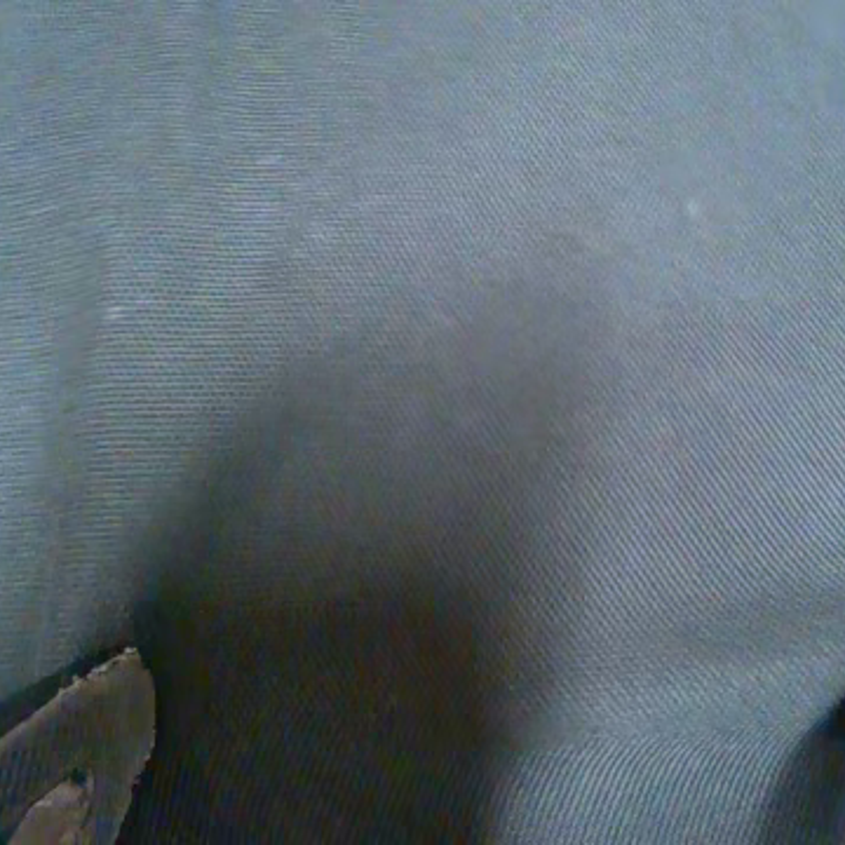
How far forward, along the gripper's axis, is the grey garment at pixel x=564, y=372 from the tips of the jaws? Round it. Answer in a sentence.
Along where the gripper points, the separation between its tips and the grey garment at pixel x=564, y=372 is 3 centimeters.
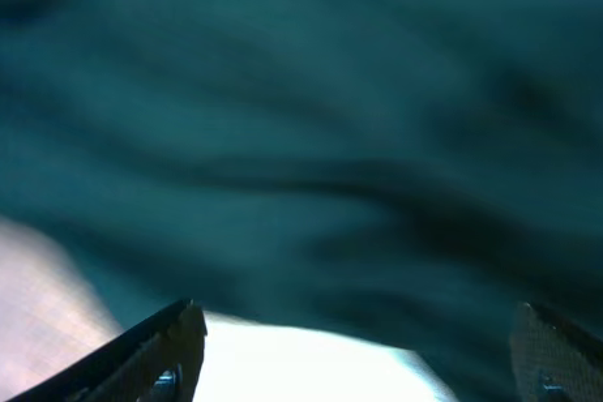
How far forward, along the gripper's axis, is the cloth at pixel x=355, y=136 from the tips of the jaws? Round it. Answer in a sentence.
Along where the gripper points, the separation between its tips and the cloth at pixel x=355, y=136 is 10 centimeters.
